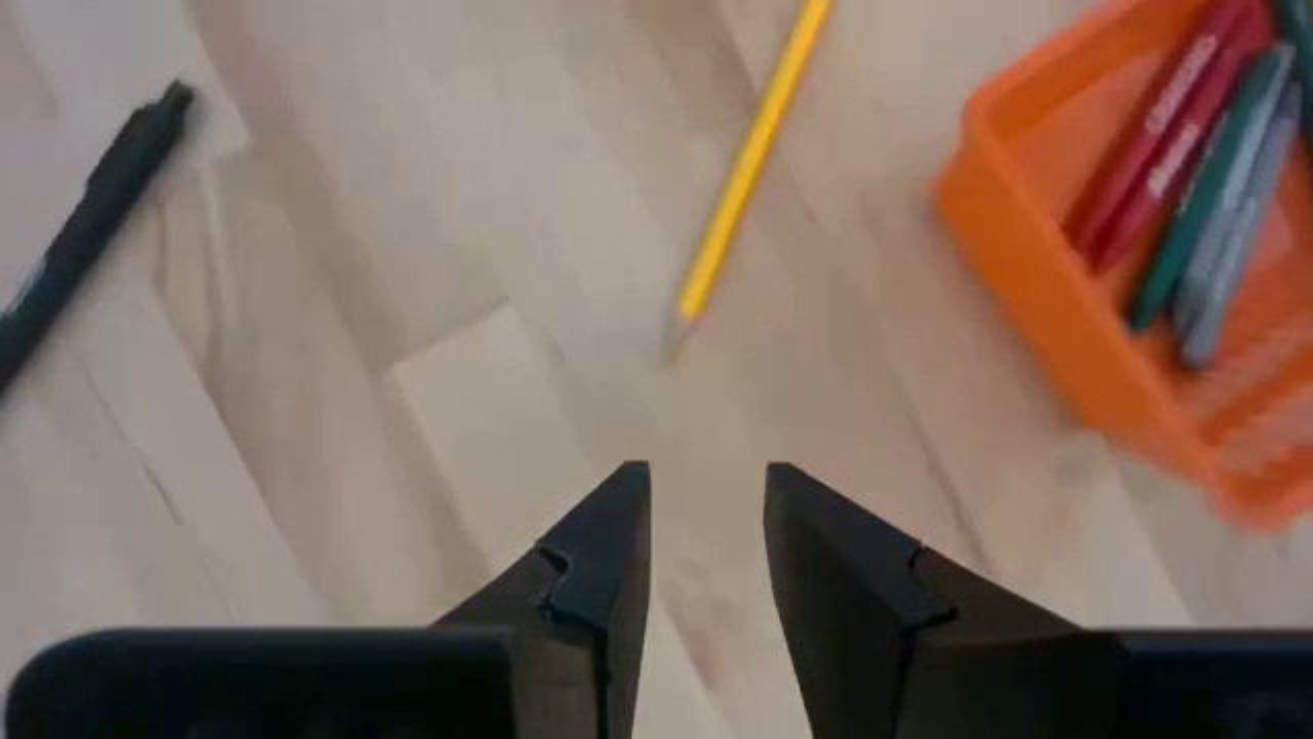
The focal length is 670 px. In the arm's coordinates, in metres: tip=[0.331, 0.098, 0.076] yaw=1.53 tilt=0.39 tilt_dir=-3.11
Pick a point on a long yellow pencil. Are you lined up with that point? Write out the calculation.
Long yellow pencil: pixel (712, 253)
Where the gripper would land: (697, 446)
Offset right in the image ≈ 0.005 m
Offset up in the image ≈ 0.055 m
Image right, in the arm's axes = (cos(yaw), sin(yaw)) = (cos(1.53), sin(1.53)) = (0.041, 0.999)
Image up, in the arm's axes = (-sin(yaw), cos(yaw)) = (-0.999, 0.041)
Move = offset right × image right + offset up × image up = 0.005 × (0.041, 0.999) + 0.055 × (-0.999, 0.041) = (-0.055, 0.007) m
Goal = tip + move = (0.331, 0.098) + (-0.055, 0.007) = (0.276, 0.105) m
Length of the move = √((-0.055)² + 0.007²) = 0.055 m
Lined up (within 0.02 m)? 0.055 ≥ 0.02, so no
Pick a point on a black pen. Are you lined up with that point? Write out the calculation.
Black pen: pixel (120, 177)
Where the gripper would land: (697, 446)
Offset right in the image ≈ -0.165 m
Offset up in the image ≈ 0.077 m
Image right, in the arm's axes = (cos(yaw), sin(yaw)) = (cos(1.53), sin(1.53)) = (0.041, 0.999)
Image up, in the arm's axes = (-sin(yaw), cos(yaw)) = (-0.999, 0.041)
Move = offset right × image right + offset up × image up = -0.165 × (0.041, 0.999) + 0.077 × (-0.999, 0.041) = (-0.084, -0.162) m
Goal = tip + move = (0.331, 0.098) + (-0.084, -0.162) = (0.247, -0.064) m
Length of the move = √((-0.084)² + (-0.162)²) = 0.182 m
Lined up (within 0.02 m)? 0.182 ≥ 0.02, so no
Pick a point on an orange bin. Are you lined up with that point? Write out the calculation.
Orange bin: pixel (1219, 421)
Where the gripper would land: (697, 446)
Offset right in the image ≈ 0.137 m
Offset up in the image ≈ 0.008 m
Image right, in the arm's axes = (cos(yaw), sin(yaw)) = (cos(1.53), sin(1.53)) = (0.041, 0.999)
Image up, in the arm's axes = (-sin(yaw), cos(yaw)) = (-0.999, 0.041)
Move = offset right × image right + offset up × image up = 0.137 × (0.041, 0.999) + 0.008 × (-0.999, 0.041) = (-0.002, 0.137) m
Goal = tip + move = (0.331, 0.098) + (-0.002, 0.137) = (0.329, 0.235) m
Length of the move = √((-0.002)² + 0.137²) = 0.137 m
Lined up (within 0.02 m)? 0.137 ≥ 0.02, so no
